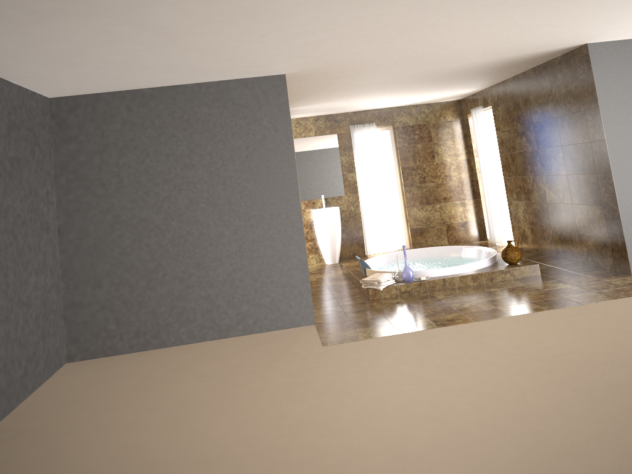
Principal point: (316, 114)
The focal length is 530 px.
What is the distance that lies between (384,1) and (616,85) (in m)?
3.65

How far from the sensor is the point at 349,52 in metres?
4.88

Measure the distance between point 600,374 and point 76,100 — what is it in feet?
16.0

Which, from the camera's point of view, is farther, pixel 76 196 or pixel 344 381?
pixel 76 196

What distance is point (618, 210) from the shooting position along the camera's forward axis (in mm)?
5651

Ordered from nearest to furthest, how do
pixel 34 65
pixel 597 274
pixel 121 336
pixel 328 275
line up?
1. pixel 34 65
2. pixel 121 336
3. pixel 597 274
4. pixel 328 275

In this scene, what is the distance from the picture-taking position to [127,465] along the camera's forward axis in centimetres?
285

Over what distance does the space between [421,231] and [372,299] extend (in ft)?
11.7

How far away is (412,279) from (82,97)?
401 cm

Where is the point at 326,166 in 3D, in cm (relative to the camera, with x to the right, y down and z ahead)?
(19, 91, 923)

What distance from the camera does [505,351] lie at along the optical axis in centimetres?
384

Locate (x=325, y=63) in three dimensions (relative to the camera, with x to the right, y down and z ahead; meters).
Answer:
(0.09, -0.50, 5.25)

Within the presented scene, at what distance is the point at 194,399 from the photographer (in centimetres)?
366

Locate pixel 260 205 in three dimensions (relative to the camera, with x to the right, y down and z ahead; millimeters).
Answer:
(-554, 902, 5290)

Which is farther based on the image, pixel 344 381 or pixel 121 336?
pixel 121 336

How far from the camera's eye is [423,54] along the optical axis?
5.37 m

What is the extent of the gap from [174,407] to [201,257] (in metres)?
1.71

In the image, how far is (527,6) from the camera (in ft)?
13.5

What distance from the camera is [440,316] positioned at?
16.1 ft

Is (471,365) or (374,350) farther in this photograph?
(374,350)

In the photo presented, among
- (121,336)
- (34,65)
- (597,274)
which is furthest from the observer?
(597,274)

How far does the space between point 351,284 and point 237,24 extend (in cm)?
438

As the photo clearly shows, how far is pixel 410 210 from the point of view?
9.28 meters
